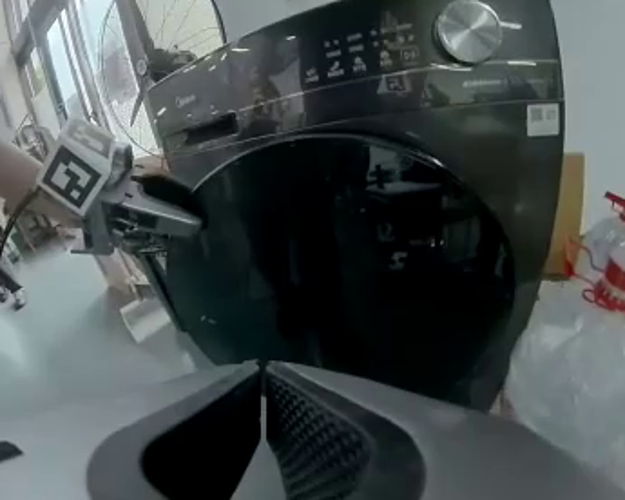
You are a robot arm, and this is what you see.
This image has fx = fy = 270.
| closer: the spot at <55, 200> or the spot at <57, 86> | The spot at <55, 200> |
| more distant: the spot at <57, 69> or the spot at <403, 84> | The spot at <57, 69> |
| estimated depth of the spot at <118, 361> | 98.0 cm |
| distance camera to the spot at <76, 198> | 21.6 cm |
